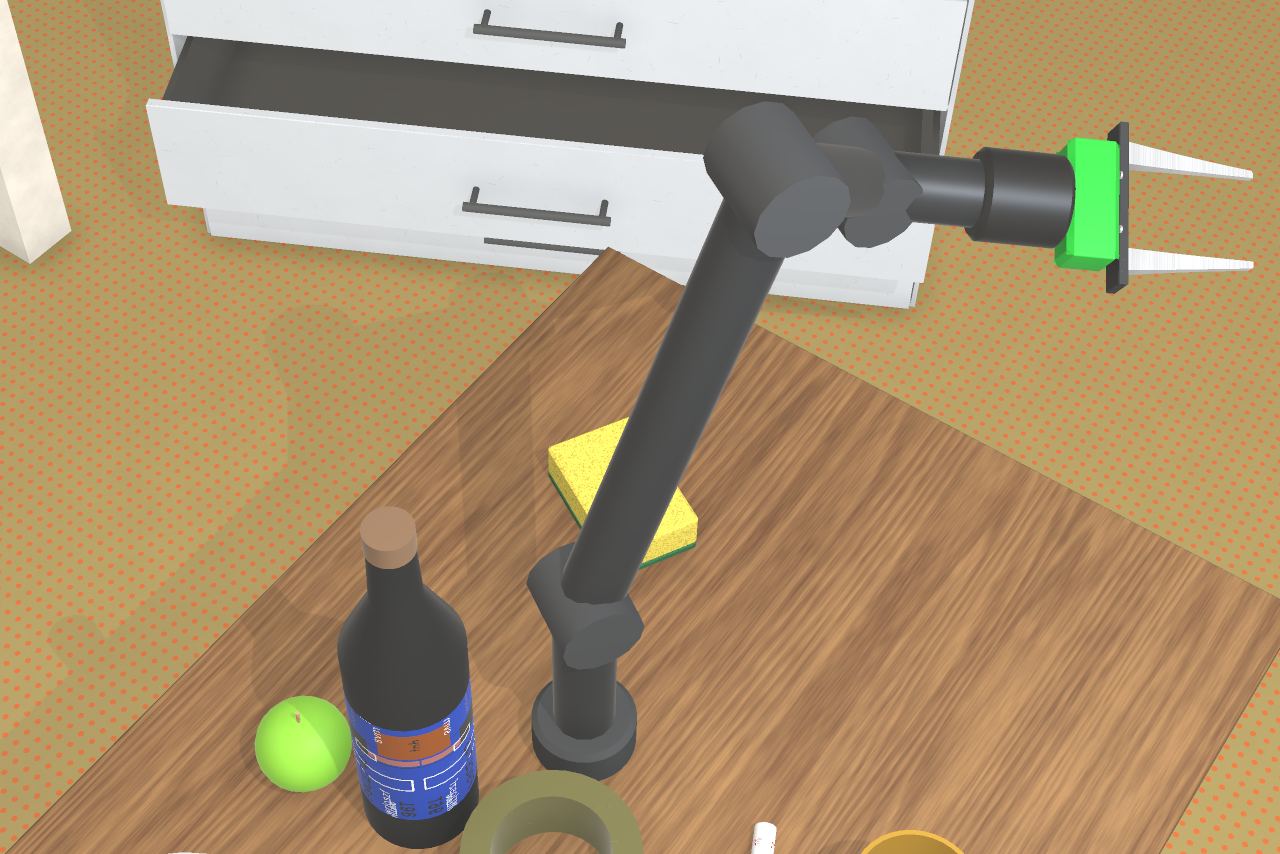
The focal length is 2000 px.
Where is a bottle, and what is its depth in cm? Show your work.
Pixel: (408, 694)
Endpoints: (342, 683), (469, 671)
Span in pixels = sqrt((469 - 342)**2 + (683 - 671)**2) = 128 px
Actual span ~ 7.4 cm
Distance from the camera = focal length * actual span / span in pixels = 2000 * 7.4 / 128 = 115.6 cm
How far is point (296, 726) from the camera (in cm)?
128.3
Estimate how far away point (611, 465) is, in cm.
113.6
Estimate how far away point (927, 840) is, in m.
1.20
